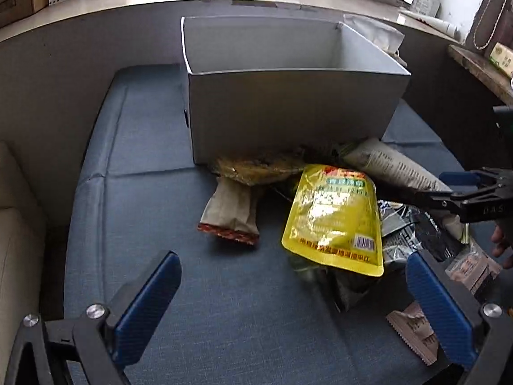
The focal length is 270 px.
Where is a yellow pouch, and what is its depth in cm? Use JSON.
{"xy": [334, 221], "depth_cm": 23.6}
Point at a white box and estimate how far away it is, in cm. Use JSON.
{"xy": [272, 84], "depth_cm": 27.3}
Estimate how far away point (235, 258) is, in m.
0.247
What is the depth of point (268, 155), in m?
0.309
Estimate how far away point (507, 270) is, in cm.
28.6
